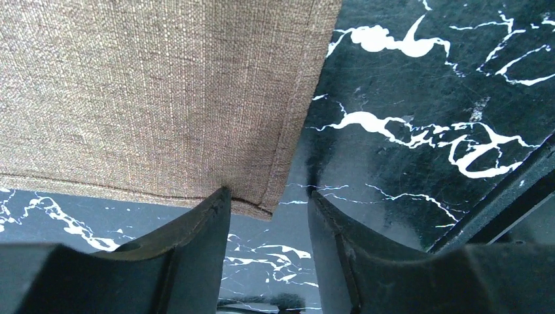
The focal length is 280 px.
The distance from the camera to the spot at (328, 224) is 0.094m.
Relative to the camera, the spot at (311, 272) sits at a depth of 0.202m.
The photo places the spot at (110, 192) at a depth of 0.151m.
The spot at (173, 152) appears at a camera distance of 0.134m.
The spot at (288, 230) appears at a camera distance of 0.170m.
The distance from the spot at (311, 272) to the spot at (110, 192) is 0.141m.
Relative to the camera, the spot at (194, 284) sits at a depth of 0.078m.
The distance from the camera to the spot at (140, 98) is 0.115m.
